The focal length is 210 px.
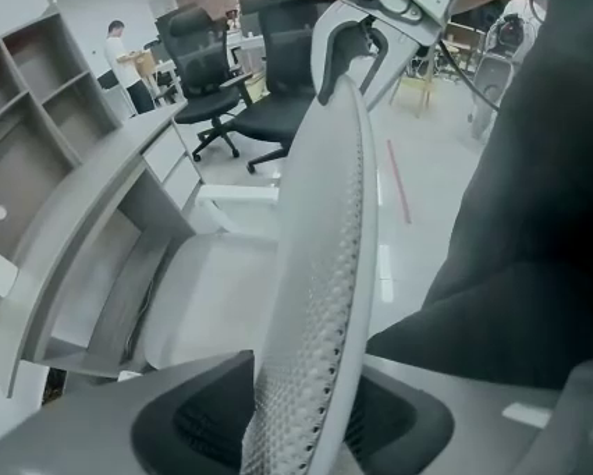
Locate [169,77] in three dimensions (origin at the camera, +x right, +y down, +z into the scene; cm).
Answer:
(-214.9, -280.8, 281.5)

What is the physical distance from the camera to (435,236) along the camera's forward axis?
1111 millimetres

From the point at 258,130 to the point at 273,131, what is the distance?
0.318 feet

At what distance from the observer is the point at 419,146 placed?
5.327ft

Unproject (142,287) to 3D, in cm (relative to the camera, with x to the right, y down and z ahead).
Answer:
(-66.3, 20.9, 76.4)

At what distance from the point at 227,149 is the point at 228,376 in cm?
205.4

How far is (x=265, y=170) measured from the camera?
1.568 metres

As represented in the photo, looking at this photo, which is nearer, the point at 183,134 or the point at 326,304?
the point at 326,304

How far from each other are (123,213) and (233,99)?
1.172 metres

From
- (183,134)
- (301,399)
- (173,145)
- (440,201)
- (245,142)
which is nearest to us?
(301,399)

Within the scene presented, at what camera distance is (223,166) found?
167.9cm

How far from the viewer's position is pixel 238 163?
1668 mm

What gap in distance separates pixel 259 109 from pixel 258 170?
0.482 metres

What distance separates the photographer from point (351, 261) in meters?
0.089

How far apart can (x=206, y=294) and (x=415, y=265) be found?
3.291ft

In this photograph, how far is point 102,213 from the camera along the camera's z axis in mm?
450

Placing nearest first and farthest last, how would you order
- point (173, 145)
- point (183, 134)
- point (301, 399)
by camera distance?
point (301, 399)
point (173, 145)
point (183, 134)

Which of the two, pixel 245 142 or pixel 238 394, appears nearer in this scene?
pixel 238 394

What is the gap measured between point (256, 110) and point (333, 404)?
4.702 ft

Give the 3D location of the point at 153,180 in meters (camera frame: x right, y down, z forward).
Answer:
(-0.499, -0.208, 0.645)

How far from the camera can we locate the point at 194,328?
513mm

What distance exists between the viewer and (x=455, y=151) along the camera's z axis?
1.576m

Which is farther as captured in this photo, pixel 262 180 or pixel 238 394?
pixel 262 180
